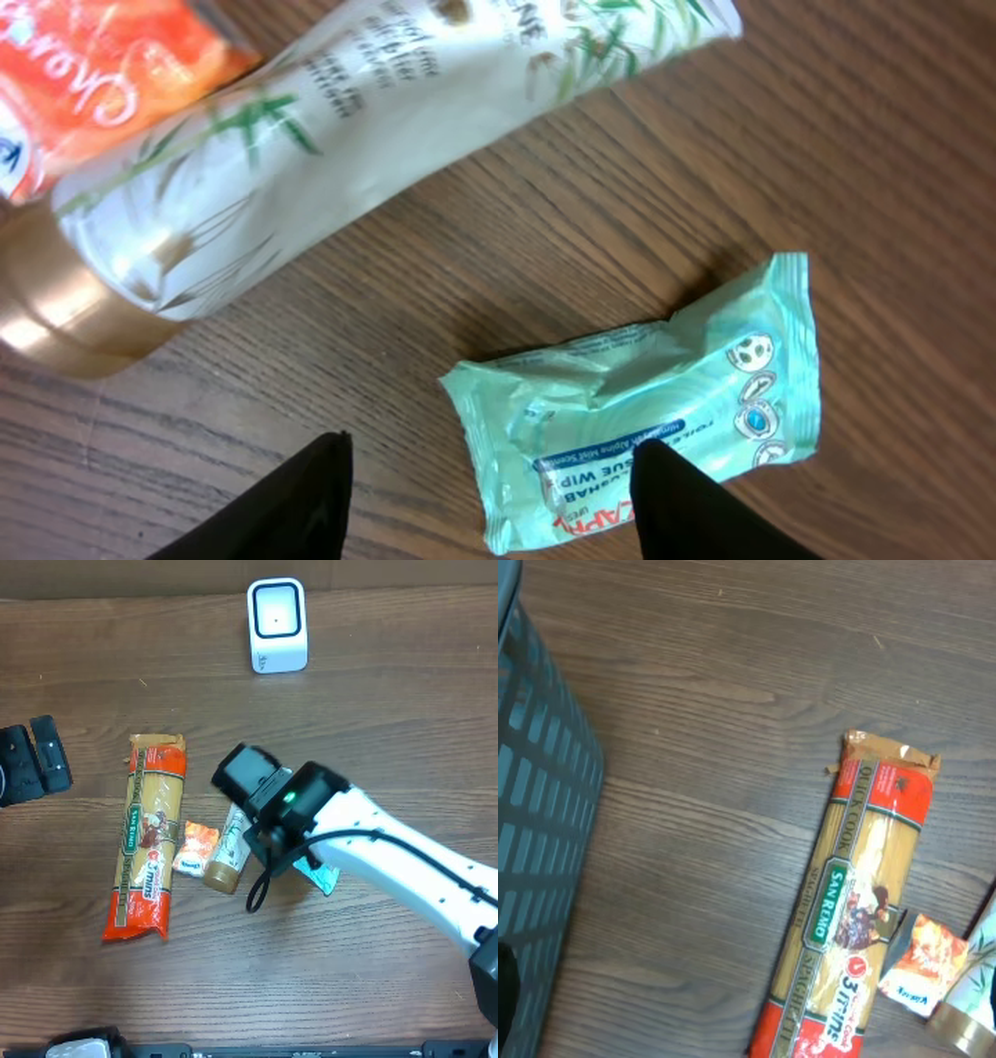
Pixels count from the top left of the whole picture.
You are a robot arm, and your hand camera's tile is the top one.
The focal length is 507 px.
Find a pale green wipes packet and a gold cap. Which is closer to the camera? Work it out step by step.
Pale green wipes packet: at (654, 396), depth ≈ 16.2 cm
Gold cap: at (78, 302), depth ≈ 11.6 cm
Comparison: 11.6 < 16.2
Closer: gold cap
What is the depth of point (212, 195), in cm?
11.6
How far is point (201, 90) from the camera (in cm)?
13.0
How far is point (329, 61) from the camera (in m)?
0.115
